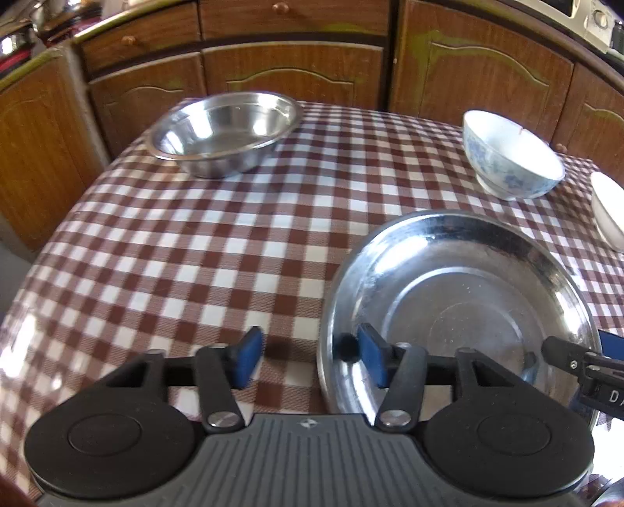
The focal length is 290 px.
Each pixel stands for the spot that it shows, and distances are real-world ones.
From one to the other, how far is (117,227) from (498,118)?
0.446 metres

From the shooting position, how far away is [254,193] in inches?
10.38

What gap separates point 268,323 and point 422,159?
0.258 m

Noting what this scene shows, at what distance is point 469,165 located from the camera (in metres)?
0.308

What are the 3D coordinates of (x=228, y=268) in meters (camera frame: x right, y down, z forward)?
(-0.061, 0.002, 0.208)

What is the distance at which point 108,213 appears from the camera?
24.2 centimetres

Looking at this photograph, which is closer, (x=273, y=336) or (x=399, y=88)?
(x=273, y=336)

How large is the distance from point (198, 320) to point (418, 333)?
0.145 meters

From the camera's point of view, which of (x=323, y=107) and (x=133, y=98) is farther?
(x=133, y=98)

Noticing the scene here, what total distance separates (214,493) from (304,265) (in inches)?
7.04

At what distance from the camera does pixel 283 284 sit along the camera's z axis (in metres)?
0.201

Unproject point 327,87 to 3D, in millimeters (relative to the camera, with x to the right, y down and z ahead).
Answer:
(33, -356, 502)

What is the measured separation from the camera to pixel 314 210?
0.809 feet

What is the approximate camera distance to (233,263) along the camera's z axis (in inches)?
8.32

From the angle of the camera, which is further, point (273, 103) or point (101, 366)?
point (273, 103)

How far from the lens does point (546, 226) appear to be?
0.249 m

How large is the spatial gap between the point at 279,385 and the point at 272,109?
0.939ft

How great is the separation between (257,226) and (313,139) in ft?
0.513

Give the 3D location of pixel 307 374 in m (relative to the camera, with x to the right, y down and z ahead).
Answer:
(-0.002, 0.064, 0.163)

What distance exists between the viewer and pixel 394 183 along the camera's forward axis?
276mm

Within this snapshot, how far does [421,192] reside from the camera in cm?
26.8

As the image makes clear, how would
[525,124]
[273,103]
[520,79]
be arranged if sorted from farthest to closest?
[525,124] → [520,79] → [273,103]

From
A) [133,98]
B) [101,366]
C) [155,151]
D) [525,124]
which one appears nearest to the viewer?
[101,366]
